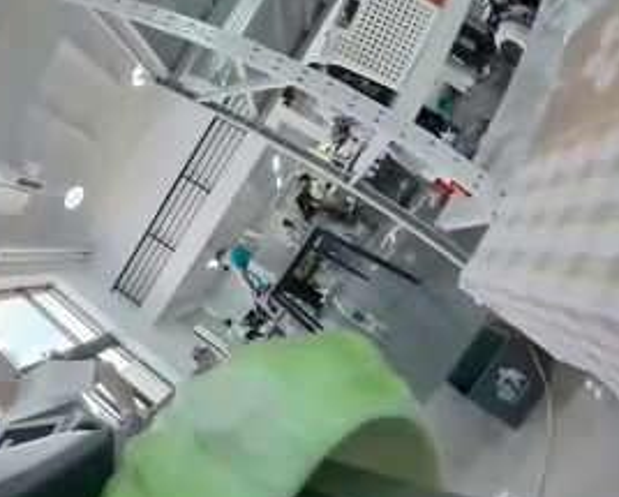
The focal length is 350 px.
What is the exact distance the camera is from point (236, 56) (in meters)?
0.752

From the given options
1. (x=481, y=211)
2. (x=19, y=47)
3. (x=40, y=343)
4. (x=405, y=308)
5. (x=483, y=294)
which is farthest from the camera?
(x=40, y=343)

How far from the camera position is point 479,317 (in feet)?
4.959

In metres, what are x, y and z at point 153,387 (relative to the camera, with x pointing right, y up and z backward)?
(-2.433, -2.346, -5.132)

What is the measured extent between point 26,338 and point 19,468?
5525mm

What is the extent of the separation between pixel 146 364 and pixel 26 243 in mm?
3124

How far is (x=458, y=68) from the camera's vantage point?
3.563m

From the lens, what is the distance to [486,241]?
70.3 cm

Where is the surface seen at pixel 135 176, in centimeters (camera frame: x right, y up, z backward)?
(-332.2, 147.9, -622.4)

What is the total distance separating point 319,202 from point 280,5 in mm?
3449

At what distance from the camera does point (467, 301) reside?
1.676 meters

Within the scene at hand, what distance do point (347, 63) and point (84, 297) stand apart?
6.386 m

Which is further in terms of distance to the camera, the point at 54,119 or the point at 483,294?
the point at 54,119

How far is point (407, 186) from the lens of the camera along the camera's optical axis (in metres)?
3.888

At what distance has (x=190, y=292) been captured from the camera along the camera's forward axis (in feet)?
22.313

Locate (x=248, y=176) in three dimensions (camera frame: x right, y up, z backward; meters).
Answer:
(-1.064, 1.318, -6.370)

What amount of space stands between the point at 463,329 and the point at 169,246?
19.820ft

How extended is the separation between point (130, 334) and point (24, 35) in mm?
5388

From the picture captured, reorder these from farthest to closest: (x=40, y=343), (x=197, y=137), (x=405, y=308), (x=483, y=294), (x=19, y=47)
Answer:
1. (x=197, y=137)
2. (x=40, y=343)
3. (x=405, y=308)
4. (x=19, y=47)
5. (x=483, y=294)

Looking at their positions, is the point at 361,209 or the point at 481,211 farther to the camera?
the point at 361,209

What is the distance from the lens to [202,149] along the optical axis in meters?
6.320

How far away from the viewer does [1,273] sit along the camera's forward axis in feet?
13.107

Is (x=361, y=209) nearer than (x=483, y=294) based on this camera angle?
No
